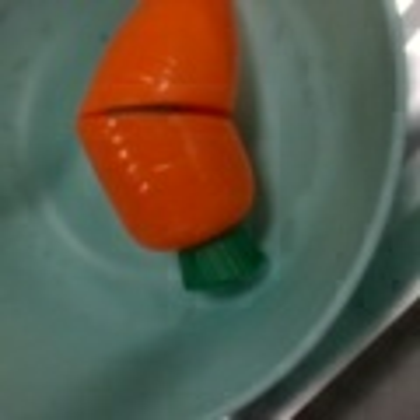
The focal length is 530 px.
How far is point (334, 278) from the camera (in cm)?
9.6
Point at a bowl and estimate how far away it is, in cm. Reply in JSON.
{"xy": [71, 334], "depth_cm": 13.8}
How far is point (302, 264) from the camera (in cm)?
12.1
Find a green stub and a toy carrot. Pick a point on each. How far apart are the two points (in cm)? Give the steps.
Green stub: pixel (222, 264), depth ≈ 12.2 cm
Toy carrot: pixel (166, 141), depth ≈ 11.2 cm
Difference in the image plane ≈ 2.9 cm
Depth difference = 12.2 − 11.2 = 1.0 cm
Distance = √(difference in the image plane² + depth difference²) = √(2.9² + 1.0²) = 3.1 cm
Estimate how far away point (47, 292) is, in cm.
14.7
